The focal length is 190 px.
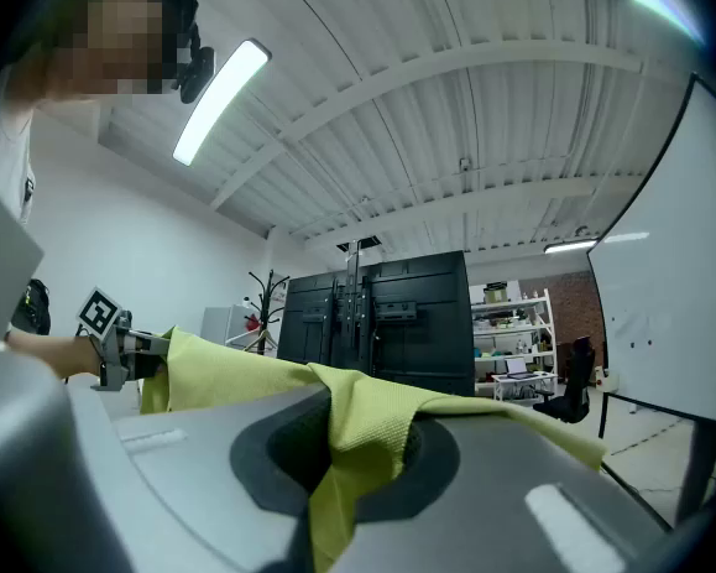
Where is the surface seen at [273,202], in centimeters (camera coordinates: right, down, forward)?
(-108.4, -109.9, 219.8)

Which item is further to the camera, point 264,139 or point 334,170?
point 334,170

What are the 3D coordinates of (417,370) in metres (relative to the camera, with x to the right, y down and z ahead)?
(0.263, 0.370, 0.764)

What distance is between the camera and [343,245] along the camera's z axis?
111.9 cm

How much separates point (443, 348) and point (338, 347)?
518 millimetres

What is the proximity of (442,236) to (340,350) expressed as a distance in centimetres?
260.6

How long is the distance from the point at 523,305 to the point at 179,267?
187.95 inches

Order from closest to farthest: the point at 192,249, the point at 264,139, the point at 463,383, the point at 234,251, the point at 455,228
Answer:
the point at 463,383 < the point at 264,139 < the point at 192,249 < the point at 234,251 < the point at 455,228

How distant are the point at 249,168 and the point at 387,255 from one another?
257.1 cm

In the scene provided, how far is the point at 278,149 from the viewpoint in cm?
136.3

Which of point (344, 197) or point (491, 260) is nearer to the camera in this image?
point (344, 197)

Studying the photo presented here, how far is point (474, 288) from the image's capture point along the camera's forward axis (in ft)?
10.486

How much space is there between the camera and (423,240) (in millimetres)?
2946

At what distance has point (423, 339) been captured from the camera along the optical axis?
31.50 inches

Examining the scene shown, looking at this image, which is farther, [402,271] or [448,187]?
[448,187]

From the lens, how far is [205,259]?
73.42 inches

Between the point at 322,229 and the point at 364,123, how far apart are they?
67.05 inches

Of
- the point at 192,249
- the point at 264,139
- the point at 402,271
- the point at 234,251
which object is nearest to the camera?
the point at 402,271

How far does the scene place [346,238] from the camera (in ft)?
8.768

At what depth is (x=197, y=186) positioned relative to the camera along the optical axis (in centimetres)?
174.8

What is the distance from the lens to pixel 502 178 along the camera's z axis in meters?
1.636

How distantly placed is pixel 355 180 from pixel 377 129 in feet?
2.043

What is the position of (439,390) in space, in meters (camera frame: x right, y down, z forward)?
(0.339, 0.427, 0.679)
